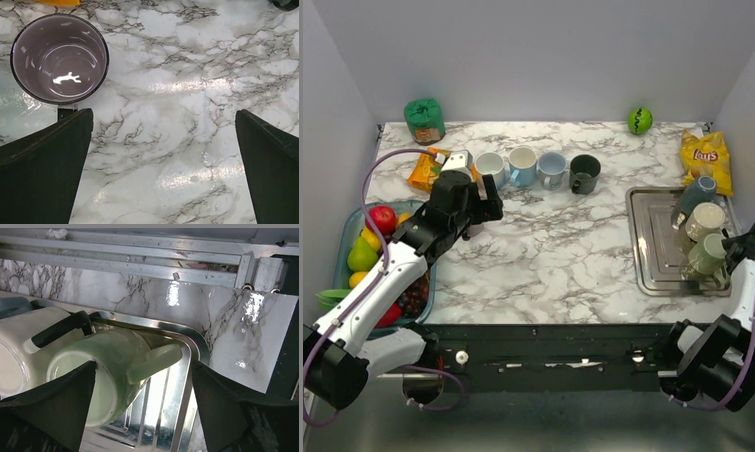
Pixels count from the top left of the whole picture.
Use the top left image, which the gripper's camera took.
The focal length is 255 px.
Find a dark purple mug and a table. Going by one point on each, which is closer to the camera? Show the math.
Dark purple mug: at (59, 58), depth ≈ 32.1 cm
Table: at (192, 87), depth ≈ 37.2 cm
Depths: 32.1 < 37.2
Closer: dark purple mug
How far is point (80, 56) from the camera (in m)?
0.33
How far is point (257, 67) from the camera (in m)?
0.41
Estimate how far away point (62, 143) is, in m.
0.11
